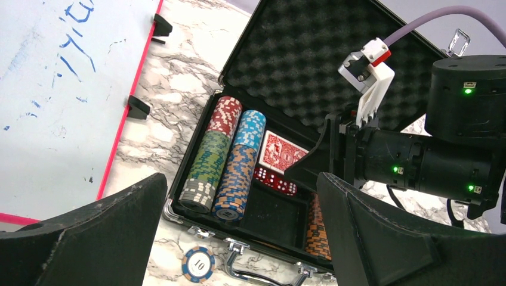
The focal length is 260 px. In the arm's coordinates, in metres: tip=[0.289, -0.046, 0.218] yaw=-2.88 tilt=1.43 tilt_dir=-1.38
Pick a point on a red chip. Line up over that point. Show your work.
Red chip: at (225, 115)
Spot straight below the gripper: (168, 241)
Gap right in the picture ≈ 0.042 m
Gap up in the picture ≈ 0.166 m
Picture right, in the arm's axes = (cos(yaw), sin(yaw)) = (cos(-2.88), sin(-2.88)) = (-0.966, -0.259)
Picture up, in the arm's axes = (-sin(yaw), cos(yaw)) = (0.259, -0.966)
Move = gap right * picture right + gap up * picture up = 0.042 * (-0.966, -0.259) + 0.166 * (0.259, -0.966) = (0.002, -0.171) m
New position = tip + move = (0.289, -0.046) + (0.002, -0.171) = (0.291, -0.217) m
Length of the move = sqrt(0.002^2 + (-0.171)^2) = 0.171 m
Lined up before moving (within 0.02 m)? 0.171 >= 0.02, so no
